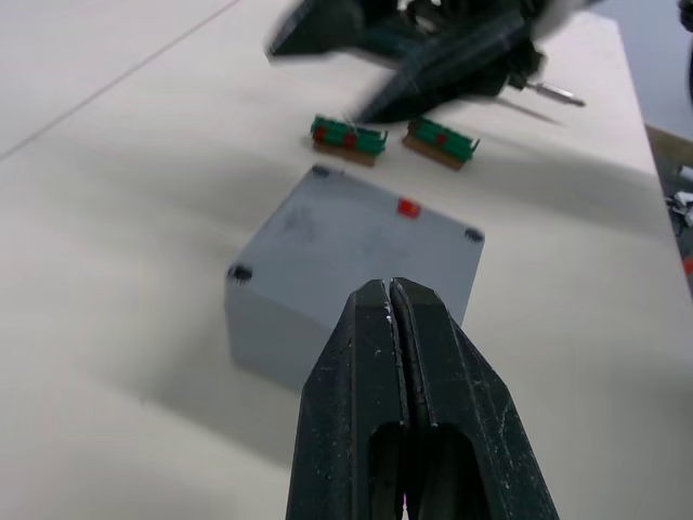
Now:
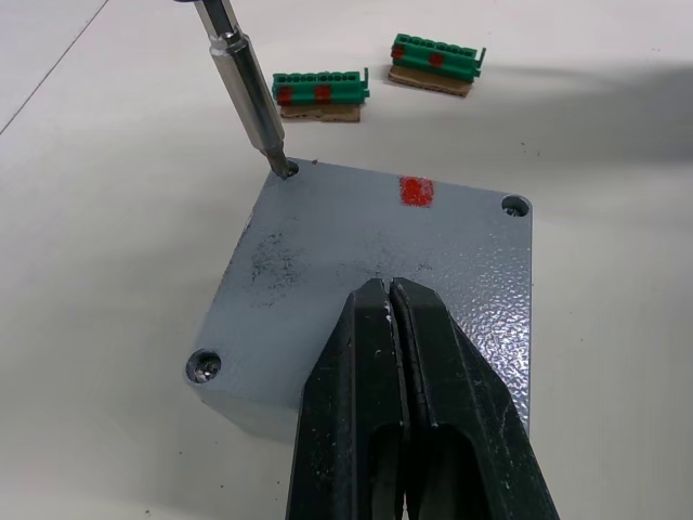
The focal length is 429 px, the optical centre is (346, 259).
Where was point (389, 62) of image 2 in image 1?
[405, 132]
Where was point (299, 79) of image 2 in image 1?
[334, 123]
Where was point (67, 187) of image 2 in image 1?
[131, 155]
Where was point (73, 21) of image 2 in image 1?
[162, 37]
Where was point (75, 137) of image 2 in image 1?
[145, 120]
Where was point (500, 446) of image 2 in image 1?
on the gripper
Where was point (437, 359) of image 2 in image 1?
on the gripper
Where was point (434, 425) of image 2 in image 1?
on the gripper
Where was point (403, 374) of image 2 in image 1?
on the gripper
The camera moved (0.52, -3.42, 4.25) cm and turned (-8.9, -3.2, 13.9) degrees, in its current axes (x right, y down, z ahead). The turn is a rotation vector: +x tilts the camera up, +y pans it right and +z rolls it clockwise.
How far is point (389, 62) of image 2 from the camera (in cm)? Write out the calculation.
Same point in image 1: (405, 132)
Lens distortion: small
With the camera's turn undone = (405, 132) rotated by (8.9, 3.2, -13.9) degrees = (391, 40)
Shift in y = 40 − 62 = -22 px
Pixels from centre = 40 − 259 = -219 px
Depth = (focal length × move down − pixels from centre × move ahead) ÷ shift = (429 × (-3.42) − (-219) × 4.25) ÷ (-22) = (-1467.18 − (-930.75)) ÷ (-22) = -536.43 ÷ (-22) = 24.4 cm
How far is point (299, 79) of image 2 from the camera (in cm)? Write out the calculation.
Same point in image 1: (334, 123)
Lens distortion: small
With the camera's turn undone = (334, 123) rotated by (8.9, 3.2, -13.9) degrees = (315, 51)
Shift in y = 51 − 79 = -28 px
Pixels from centre = 51 − 259 = -208 px
Depth = (focal length × move down − pixels from centre × move ahead) ÷ shift = (429 × (-3.42) − (-208) × 4.25) ÷ (-28) = (-1467.18 − (-884)) ÷ (-28) = -583.18 ÷ (-28) = 20.8 cm
